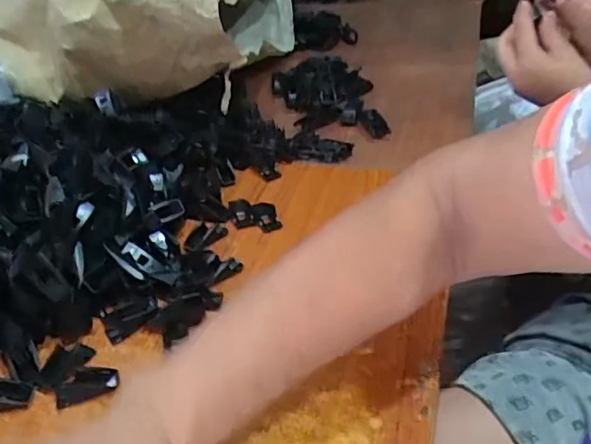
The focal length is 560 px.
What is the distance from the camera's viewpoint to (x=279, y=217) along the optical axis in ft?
1.693

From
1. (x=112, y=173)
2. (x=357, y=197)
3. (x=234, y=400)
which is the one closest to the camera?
(x=234, y=400)

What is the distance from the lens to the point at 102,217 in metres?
0.469

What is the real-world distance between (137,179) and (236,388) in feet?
0.971

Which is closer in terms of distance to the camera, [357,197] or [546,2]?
[357,197]

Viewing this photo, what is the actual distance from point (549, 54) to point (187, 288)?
0.478m

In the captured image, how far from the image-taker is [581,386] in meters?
0.586

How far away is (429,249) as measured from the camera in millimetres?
325

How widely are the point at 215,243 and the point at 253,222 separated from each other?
4.1 centimetres

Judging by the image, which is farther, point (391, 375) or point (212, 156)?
point (212, 156)

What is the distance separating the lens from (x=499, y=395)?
60.3 centimetres

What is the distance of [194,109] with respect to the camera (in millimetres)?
701

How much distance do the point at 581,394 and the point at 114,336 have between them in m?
0.465

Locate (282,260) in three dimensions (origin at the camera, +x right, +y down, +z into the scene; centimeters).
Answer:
(-0.8, 2.2, 32.0)

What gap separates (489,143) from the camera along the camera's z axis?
12.52 inches

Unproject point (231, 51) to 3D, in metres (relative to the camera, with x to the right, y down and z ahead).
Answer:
(-0.073, -0.193, 0.633)

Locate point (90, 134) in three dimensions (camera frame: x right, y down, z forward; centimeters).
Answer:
(-19.6, -8.3, 52.5)

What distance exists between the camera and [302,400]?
354mm

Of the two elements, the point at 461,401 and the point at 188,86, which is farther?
the point at 188,86

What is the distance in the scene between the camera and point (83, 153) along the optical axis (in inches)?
19.61

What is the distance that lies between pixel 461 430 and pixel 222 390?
15.83 inches

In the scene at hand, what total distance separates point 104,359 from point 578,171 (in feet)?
1.026

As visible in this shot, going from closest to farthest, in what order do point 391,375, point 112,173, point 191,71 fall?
1. point 391,375
2. point 112,173
3. point 191,71
